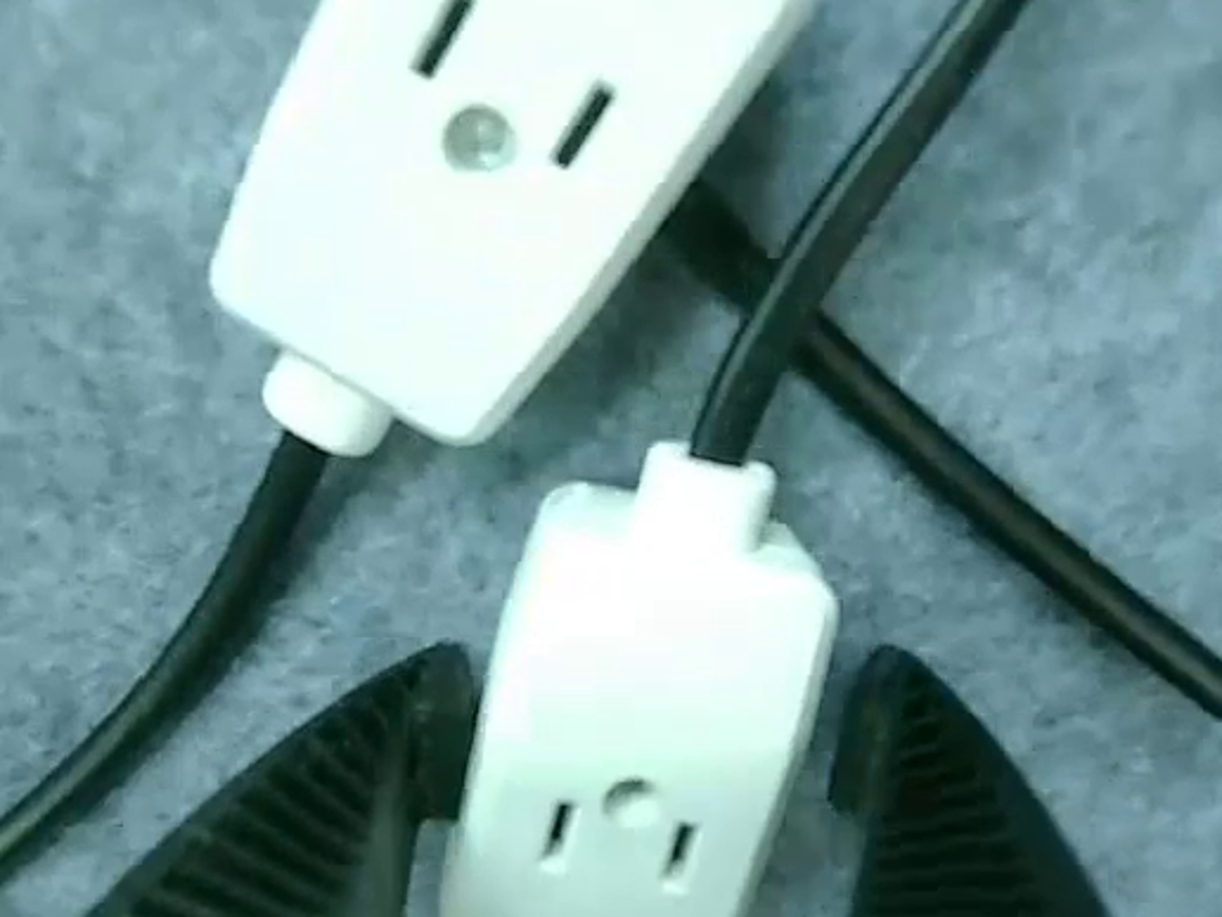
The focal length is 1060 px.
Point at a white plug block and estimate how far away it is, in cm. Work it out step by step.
Position in the image: (654, 685)
Endpoints: (487, 689), (798, 763)
Size in the image = sqrt((798 - 487)^2 + (763 - 689)^2) = 320 px
Actual size ≈ 3.4 cm
Distance = focal length * actual size / size in the image = 1060 * 3.4 / 320 = 11.3 cm
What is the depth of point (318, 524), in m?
0.137
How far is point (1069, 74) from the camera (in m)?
0.123
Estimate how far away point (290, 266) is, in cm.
10.5
